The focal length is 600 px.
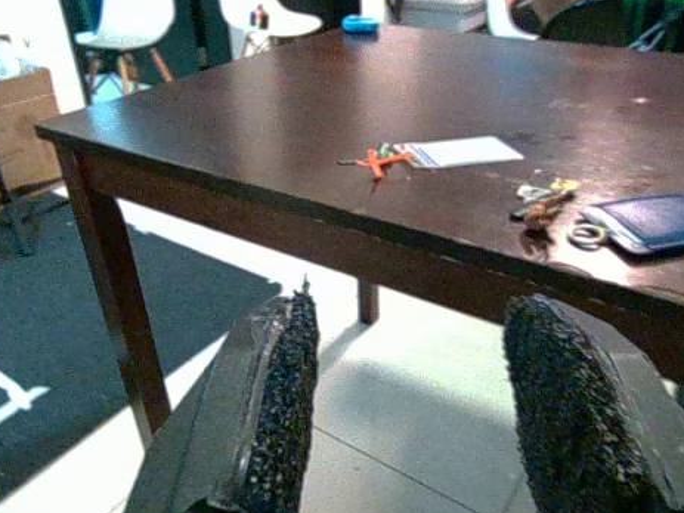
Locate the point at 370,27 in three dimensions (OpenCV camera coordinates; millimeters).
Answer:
(46, -371, 960)

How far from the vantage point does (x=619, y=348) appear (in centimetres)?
8.5

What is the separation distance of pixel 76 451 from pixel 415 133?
87.6 centimetres

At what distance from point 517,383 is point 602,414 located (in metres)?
0.032

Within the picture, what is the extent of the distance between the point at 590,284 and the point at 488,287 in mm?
67

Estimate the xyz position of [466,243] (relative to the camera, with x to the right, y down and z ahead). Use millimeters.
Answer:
(82, -9, 396)

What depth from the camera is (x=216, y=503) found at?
6.6 centimetres

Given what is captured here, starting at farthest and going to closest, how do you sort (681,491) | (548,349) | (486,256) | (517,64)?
(517,64) → (486,256) → (548,349) → (681,491)

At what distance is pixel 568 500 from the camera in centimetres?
8.3

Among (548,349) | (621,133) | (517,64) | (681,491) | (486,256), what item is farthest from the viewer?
(517,64)

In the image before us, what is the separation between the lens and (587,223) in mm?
407

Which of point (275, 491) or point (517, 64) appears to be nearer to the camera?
point (275, 491)

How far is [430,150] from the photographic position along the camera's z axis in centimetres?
53.8

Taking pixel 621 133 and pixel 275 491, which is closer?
pixel 275 491

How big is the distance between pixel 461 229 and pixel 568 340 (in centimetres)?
32.9

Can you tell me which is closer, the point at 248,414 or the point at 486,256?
the point at 248,414

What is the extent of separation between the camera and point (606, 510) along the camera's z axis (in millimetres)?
72

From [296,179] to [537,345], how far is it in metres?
0.408

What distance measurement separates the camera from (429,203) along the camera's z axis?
44.9 centimetres

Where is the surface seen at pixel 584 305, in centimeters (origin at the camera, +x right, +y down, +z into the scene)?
(14.8, 3.0, 36.2)

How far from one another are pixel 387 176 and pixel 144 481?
1.433 ft

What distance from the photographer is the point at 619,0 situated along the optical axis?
1138mm

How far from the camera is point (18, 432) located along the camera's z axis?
3.674 ft
